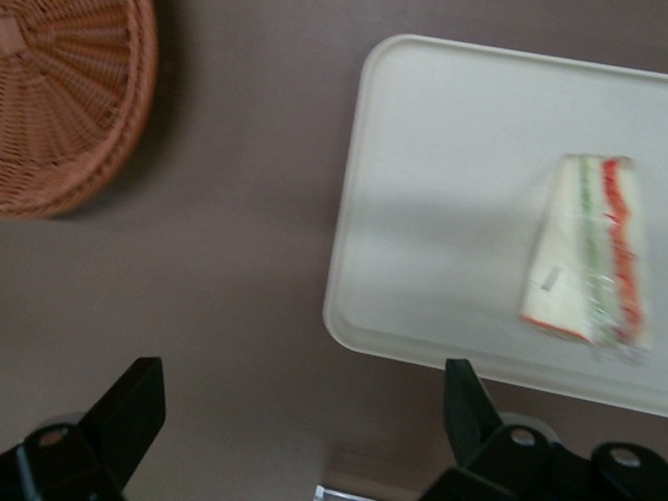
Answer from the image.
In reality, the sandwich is 3 inches wide.
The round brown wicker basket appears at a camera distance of 16 inches.
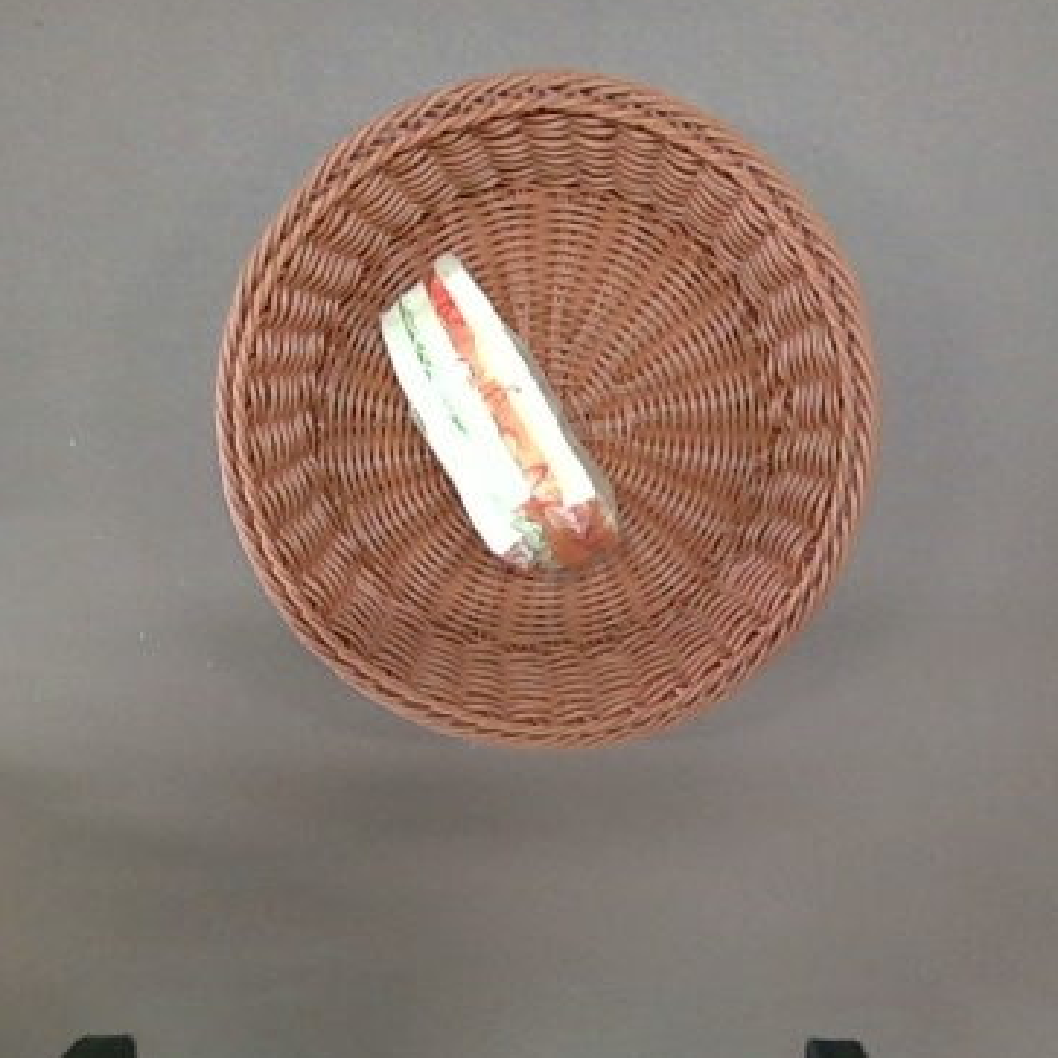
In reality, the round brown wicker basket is 11 inches wide.
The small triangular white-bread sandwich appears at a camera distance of 18 inches.
